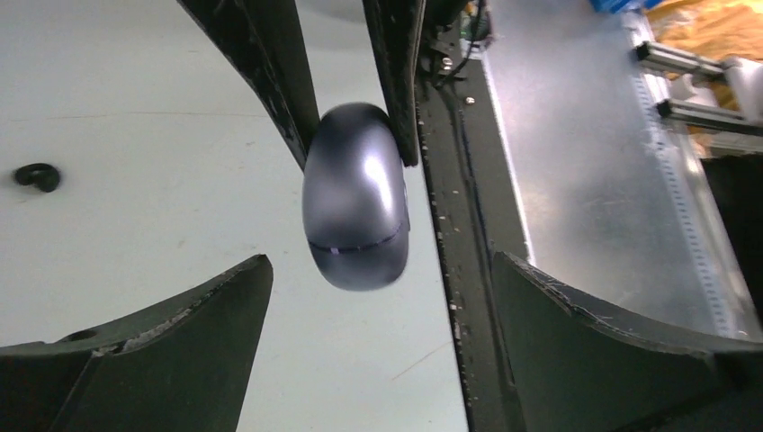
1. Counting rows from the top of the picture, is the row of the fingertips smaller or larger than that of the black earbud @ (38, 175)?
Larger
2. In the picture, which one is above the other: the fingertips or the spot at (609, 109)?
The spot at (609, 109)
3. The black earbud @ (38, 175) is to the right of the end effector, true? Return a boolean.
False
